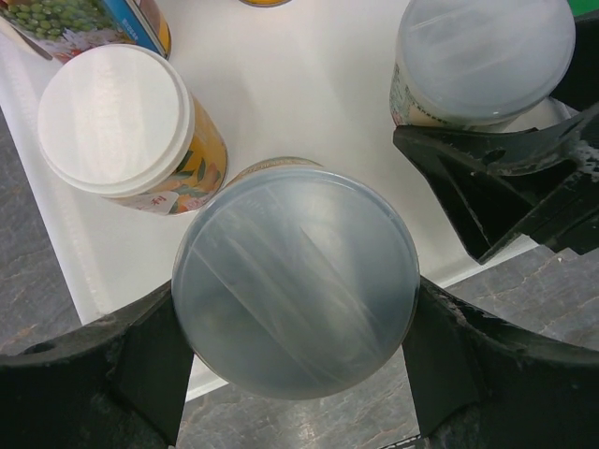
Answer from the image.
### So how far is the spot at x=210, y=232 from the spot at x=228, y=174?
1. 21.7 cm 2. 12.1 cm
2

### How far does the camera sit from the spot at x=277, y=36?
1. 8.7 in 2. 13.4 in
1

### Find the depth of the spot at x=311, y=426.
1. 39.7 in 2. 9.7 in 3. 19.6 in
3

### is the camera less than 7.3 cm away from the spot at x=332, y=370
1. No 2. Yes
1

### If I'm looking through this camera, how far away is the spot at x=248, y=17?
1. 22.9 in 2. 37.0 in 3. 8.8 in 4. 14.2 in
3

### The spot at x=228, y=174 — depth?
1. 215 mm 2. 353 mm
1

